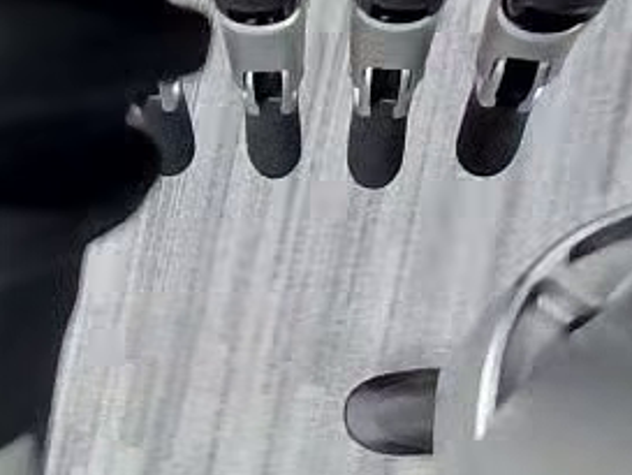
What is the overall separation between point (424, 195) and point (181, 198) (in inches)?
9.65

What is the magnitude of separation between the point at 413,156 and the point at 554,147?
0.369 ft

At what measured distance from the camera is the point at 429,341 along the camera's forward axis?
586 millimetres

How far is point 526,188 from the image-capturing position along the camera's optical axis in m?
0.583

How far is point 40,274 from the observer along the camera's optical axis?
0.061 m

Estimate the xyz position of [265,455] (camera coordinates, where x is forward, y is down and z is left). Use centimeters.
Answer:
(61.9, 19.6, 4.6)

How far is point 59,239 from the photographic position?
0.196 ft

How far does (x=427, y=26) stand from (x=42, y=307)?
4.35 inches

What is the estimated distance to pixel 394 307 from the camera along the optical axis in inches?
23.67

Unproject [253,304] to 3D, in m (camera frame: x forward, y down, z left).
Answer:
(0.650, 0.063, 0.059)

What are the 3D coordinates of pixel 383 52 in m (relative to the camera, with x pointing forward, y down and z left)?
(0.156, -0.040, -0.014)

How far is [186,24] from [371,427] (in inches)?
17.27

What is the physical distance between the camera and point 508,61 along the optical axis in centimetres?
14.8

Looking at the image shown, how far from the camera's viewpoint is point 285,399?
24.48 inches

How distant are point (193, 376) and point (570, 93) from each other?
0.410 m

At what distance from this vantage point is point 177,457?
2.134 feet

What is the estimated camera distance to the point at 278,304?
640 millimetres
